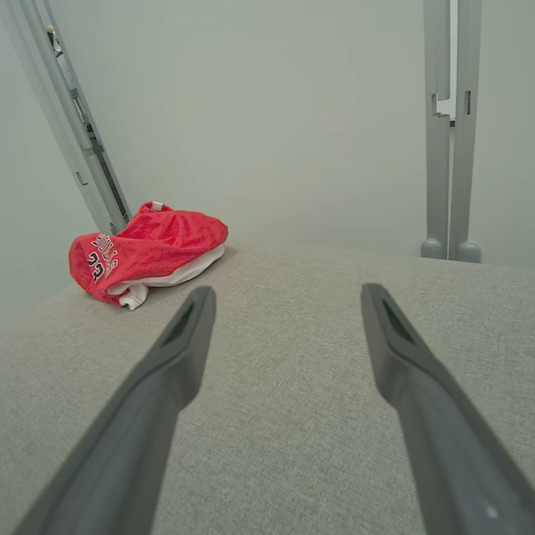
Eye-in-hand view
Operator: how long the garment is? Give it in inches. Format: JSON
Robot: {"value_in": 8.1}
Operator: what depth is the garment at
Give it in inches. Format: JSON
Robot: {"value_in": 17.2}
